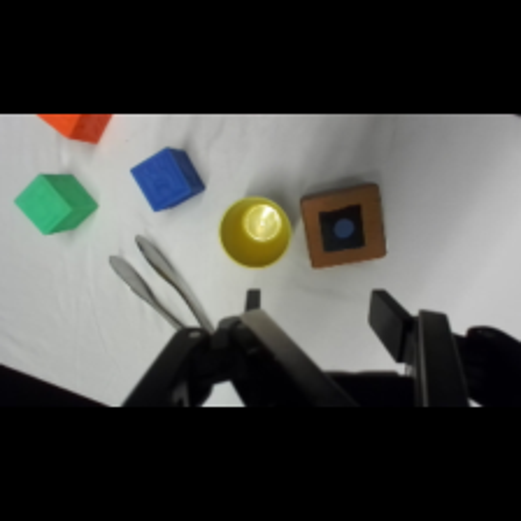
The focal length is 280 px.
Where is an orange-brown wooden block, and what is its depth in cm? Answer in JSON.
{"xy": [343, 226], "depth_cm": 33.0}
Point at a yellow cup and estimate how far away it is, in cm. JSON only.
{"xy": [257, 231], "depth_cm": 37.7}
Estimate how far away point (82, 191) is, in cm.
38.3
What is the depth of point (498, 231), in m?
0.35
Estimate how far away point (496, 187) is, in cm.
33.5
